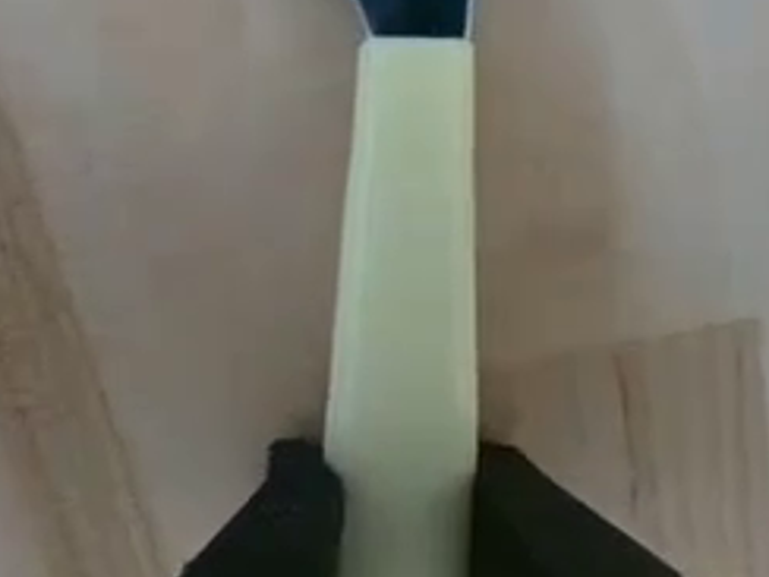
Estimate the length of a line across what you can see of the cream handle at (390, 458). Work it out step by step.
Real span ≈ 1.3 cm
Edge pixels: (329, 458), (473, 459)
Span in the image = √((473 − 329)² + (459 − 458)²) = 144 px
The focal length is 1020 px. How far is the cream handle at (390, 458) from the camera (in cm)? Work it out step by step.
Depth = focal length × real span ÷ span in the image = 1020 × 1.3 ÷ 144 = 9.2 cm
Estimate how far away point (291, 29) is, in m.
0.081
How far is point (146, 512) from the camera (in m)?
0.097
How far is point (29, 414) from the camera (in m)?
0.093
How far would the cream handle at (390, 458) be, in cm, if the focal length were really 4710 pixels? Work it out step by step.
Depth = focal length × real span ÷ span in the image = 4710 × 1.3 ÷ 144 = 42.5 cm
